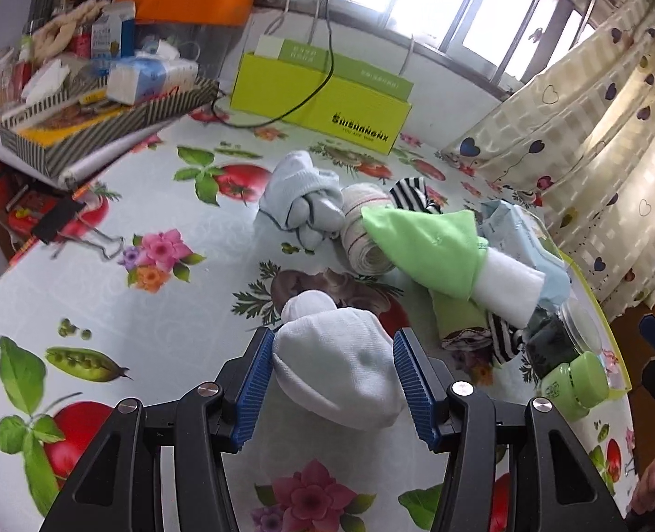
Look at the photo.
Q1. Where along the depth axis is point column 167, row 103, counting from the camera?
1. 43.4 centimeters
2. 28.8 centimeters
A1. 2

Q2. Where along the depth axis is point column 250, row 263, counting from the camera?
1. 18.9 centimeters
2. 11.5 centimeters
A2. 1

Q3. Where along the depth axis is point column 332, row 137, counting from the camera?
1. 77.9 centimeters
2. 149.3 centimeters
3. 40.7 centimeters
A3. 3

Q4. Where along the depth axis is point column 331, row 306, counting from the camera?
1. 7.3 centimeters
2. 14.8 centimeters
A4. 2

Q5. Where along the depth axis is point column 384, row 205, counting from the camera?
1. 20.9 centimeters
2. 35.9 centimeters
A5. 1

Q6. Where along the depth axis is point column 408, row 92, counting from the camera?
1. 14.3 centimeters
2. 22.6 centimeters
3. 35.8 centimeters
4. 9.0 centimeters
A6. 3

